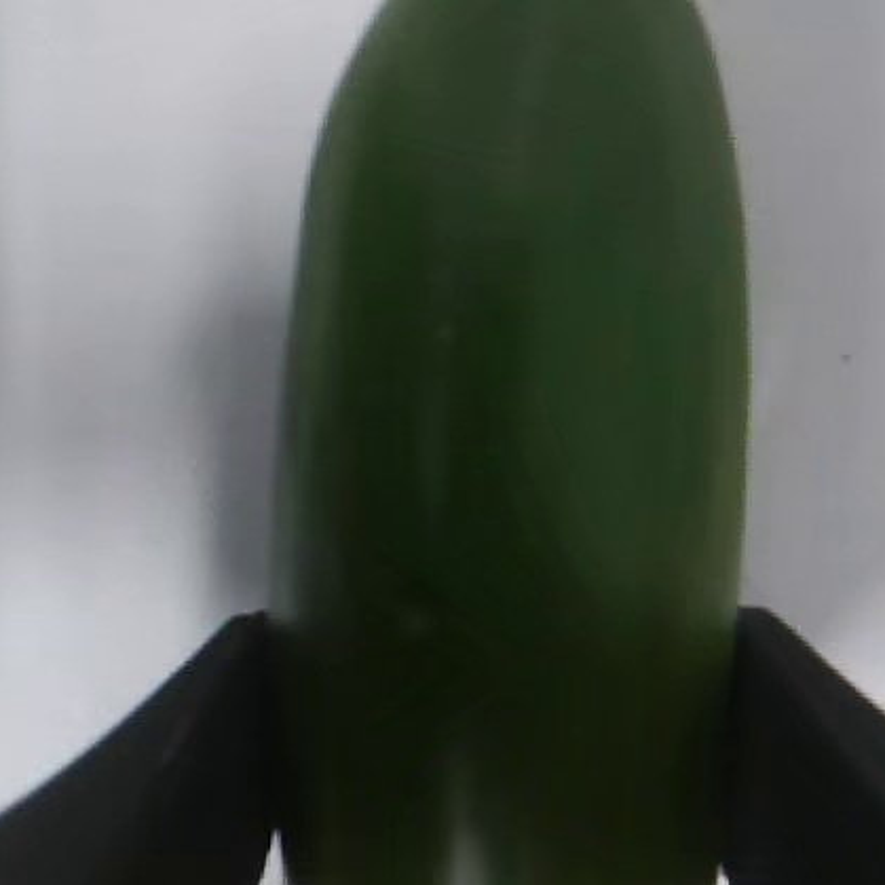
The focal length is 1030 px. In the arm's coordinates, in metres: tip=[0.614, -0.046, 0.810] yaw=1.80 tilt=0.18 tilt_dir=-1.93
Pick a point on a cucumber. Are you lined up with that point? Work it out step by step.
Cucumber: at (510, 529)
Spot straight below the gripper: (495, 685)
Error right in the image ≈ 0.004 m
Error up in the image ≈ 0.030 m
Image right, in the arm's axes = (cos(yaw), sin(yaw)) = (cos(1.80), sin(1.80)) = (-0.227, 0.974)
Image up, in the arm's axes = (-sin(yaw), cos(yaw)) = (-0.974, -0.227)
Move = error right · image right + error up · image up = 0.004 · (-0.227, 0.974) + 0.030 · (-0.974, -0.227) = (-0.030, -0.003) m
Target = tip + move = (0.614, -0.046) + (-0.030, -0.003) = (0.584, -0.049) m
Length of the move = √((-0.030)² + (-0.003)²) = 0.030 m
Lined up (within 0.02 m)? 0.030 ≥ 0.02, so no
